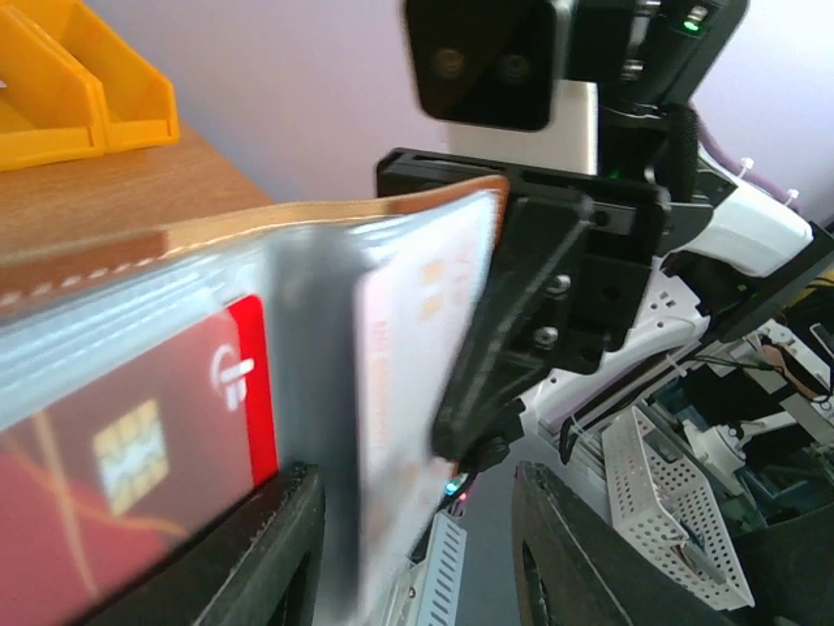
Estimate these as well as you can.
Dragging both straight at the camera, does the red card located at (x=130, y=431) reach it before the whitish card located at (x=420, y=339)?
yes
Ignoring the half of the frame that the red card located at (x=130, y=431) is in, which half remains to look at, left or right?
right
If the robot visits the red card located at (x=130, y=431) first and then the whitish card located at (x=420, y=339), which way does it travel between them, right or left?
right
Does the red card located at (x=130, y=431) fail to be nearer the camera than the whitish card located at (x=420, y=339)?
no
